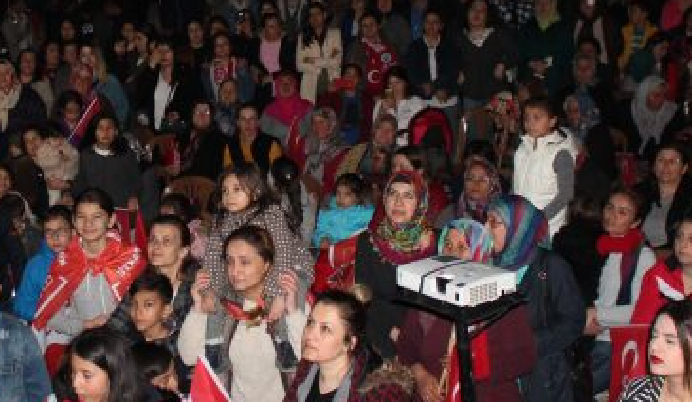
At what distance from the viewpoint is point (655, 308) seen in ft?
17.8

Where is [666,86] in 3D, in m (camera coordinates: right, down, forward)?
(2.48, -0.89, 9.63)

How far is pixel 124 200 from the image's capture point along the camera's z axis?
8.08 m

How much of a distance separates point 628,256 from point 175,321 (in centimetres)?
220

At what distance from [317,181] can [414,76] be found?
2487 mm

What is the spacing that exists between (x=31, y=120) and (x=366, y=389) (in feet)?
20.6

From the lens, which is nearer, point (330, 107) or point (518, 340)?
point (518, 340)

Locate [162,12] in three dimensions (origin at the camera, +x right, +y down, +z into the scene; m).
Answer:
(-2.32, -2.38, 15.07)

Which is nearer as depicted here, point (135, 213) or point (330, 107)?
point (135, 213)

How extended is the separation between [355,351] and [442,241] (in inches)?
40.8

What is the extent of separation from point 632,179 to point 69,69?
526 cm

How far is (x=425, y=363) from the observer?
4.82m

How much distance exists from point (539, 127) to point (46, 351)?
317 cm

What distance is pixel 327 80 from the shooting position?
11.0 m

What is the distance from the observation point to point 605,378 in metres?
5.99

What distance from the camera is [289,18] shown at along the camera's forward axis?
12932 mm

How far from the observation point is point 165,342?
5.13m

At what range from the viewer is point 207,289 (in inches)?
201

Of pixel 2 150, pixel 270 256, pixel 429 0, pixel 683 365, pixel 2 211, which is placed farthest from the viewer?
pixel 429 0

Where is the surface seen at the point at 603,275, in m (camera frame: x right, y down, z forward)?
(1.24, 0.36, 5.95)

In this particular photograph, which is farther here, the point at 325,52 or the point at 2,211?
the point at 325,52

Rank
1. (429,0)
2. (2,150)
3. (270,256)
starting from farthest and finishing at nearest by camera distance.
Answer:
1. (429,0)
2. (2,150)
3. (270,256)

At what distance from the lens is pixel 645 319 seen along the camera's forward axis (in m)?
5.43
